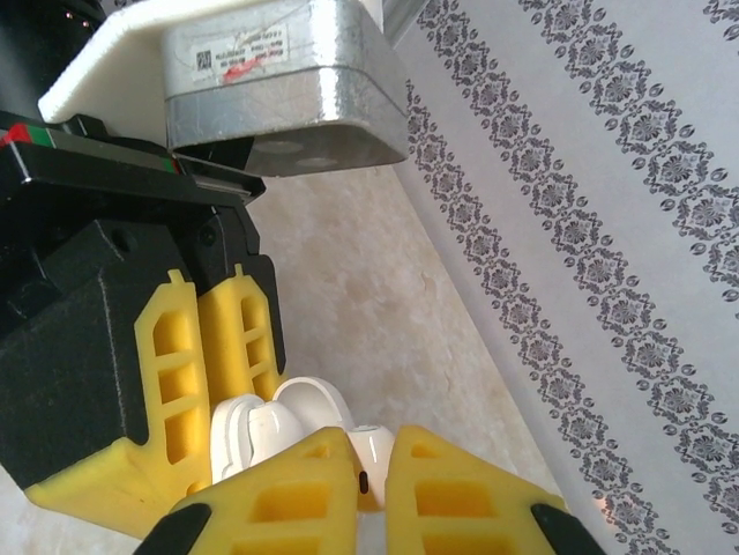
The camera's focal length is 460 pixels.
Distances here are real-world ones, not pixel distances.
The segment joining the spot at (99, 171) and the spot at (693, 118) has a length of 61 cm.
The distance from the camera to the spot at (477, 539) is 6 cm.
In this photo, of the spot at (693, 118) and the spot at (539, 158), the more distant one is the spot at (539, 158).
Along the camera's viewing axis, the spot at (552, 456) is 66 cm out.
